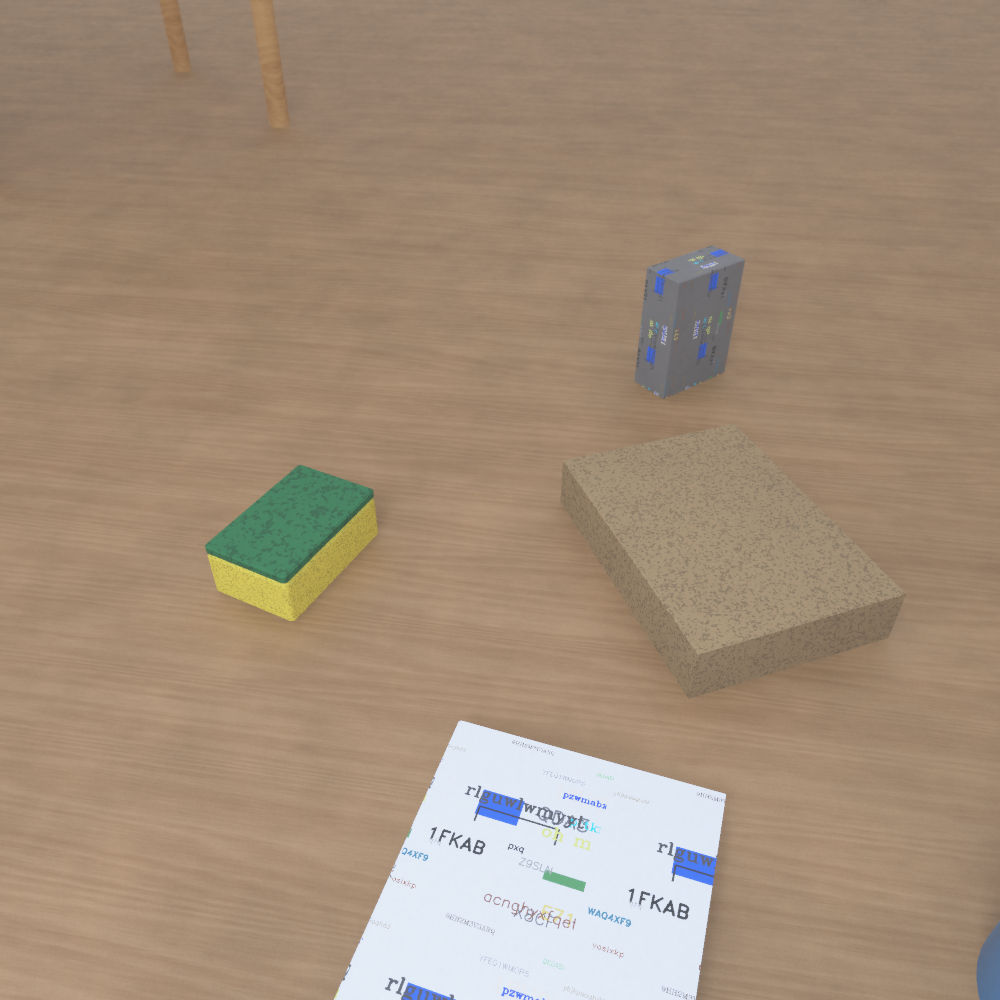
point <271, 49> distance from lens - 114.4 cm.
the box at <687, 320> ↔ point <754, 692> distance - 29.2 cm.
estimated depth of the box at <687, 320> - 63.0 cm.
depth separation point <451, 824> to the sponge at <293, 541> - 11.7 cm.
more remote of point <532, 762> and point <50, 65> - Point <50, 65>.
